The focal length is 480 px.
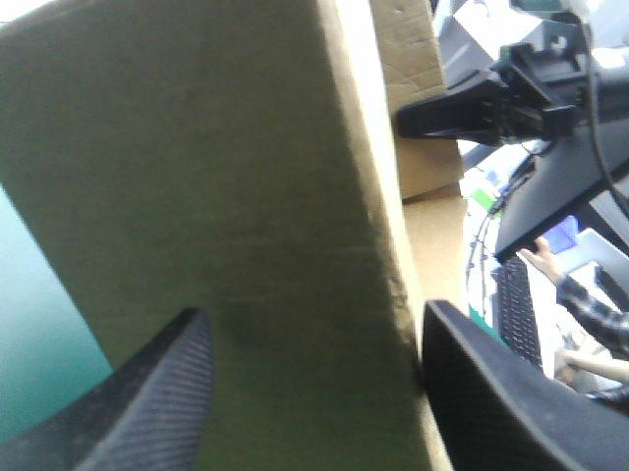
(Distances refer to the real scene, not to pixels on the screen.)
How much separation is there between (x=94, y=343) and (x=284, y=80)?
0.35m

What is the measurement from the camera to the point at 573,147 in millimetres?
797

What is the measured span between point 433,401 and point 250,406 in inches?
2.01

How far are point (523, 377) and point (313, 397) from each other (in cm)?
5.9

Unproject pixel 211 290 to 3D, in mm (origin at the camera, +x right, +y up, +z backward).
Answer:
(-24, -19, -118)

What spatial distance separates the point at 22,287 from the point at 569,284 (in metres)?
1.26

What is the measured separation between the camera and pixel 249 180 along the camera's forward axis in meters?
0.10

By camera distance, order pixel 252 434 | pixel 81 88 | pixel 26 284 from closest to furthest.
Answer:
pixel 81 88
pixel 252 434
pixel 26 284

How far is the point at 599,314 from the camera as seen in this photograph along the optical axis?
49.34 inches

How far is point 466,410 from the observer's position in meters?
0.09

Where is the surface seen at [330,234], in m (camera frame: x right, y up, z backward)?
(0.004, -0.005, -0.102)

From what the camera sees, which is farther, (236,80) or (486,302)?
(486,302)

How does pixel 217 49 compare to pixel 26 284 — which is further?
pixel 26 284

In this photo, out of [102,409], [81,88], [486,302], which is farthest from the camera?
[486,302]

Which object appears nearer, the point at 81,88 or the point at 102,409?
the point at 102,409

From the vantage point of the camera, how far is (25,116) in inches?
4.30

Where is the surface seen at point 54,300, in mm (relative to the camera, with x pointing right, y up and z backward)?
(-198, -69, -378)

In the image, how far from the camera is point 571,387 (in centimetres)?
143.2

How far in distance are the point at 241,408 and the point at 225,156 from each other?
0.07 meters

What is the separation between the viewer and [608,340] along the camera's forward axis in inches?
49.17

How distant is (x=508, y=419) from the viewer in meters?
0.07

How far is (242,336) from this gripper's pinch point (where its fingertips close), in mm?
19

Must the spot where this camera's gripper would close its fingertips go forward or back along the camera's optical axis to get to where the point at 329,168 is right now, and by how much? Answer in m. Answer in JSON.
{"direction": "back", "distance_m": 0.025}

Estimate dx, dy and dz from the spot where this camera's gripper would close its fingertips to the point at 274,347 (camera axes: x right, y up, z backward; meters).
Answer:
(-0.011, -0.002, -0.001)

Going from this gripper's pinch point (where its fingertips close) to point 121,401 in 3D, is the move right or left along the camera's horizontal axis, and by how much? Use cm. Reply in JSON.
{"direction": "left", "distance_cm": 3.1}

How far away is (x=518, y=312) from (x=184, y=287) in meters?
1.01

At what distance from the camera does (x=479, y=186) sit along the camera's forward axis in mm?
1139
